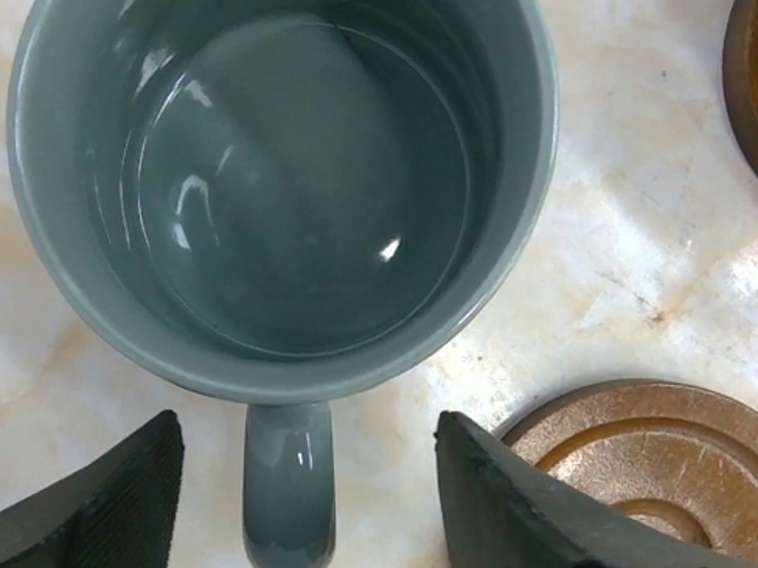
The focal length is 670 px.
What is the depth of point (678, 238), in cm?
19.8
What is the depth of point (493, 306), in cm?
20.2
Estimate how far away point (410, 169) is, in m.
0.18
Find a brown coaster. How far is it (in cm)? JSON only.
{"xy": [662, 447], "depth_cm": 19.3}
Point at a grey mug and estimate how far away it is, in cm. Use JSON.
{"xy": [281, 124], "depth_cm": 18.3}
